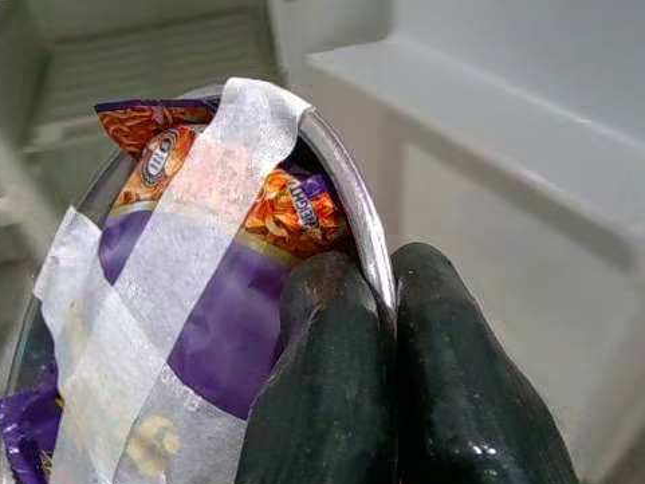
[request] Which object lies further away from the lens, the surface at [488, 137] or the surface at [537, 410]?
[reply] surface at [488, 137]
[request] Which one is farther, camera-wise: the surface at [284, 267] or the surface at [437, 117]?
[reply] surface at [437, 117]
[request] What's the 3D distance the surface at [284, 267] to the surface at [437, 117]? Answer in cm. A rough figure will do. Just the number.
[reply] 30
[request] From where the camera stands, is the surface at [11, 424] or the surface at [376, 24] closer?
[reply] surface at [11, 424]
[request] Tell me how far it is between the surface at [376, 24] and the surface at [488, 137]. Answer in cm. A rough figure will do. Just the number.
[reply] 17
